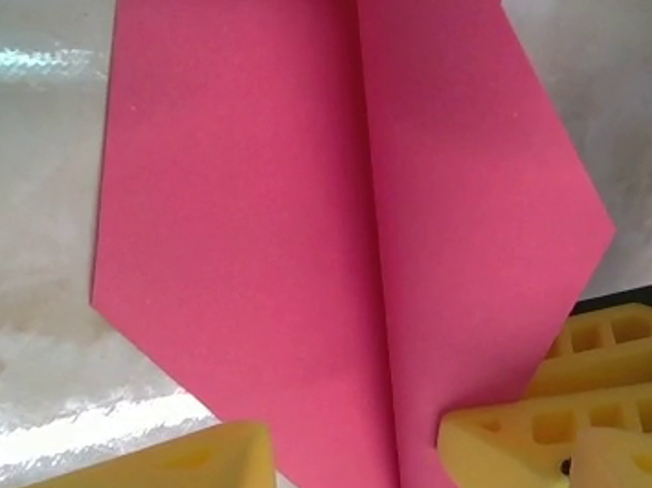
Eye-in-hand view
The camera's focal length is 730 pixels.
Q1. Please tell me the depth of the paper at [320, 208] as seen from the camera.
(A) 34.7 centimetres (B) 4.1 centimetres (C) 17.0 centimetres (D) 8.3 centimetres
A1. (C) 17.0 centimetres

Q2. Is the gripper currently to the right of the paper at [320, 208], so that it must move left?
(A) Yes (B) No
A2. (A) Yes

